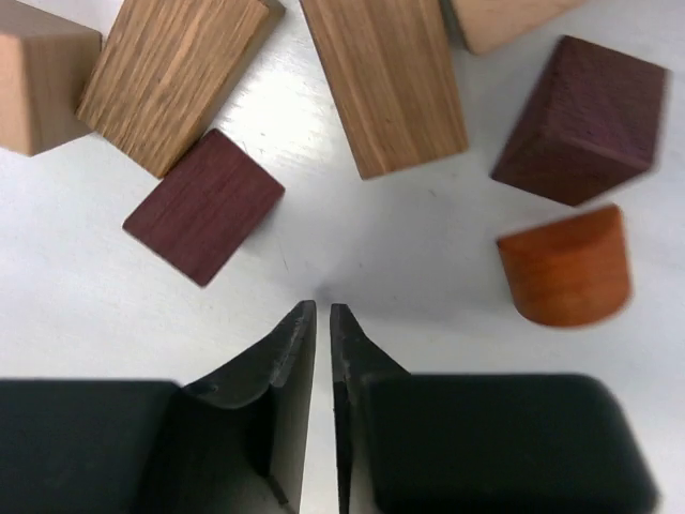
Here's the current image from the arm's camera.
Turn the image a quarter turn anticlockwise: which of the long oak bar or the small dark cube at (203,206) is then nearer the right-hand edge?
the small dark cube
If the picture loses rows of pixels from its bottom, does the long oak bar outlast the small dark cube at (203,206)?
yes
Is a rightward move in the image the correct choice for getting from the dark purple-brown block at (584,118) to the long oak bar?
no
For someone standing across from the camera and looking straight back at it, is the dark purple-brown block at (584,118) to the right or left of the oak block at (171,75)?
left
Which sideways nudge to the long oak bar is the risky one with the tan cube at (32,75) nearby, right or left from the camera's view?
left
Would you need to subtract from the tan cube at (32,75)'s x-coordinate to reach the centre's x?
no
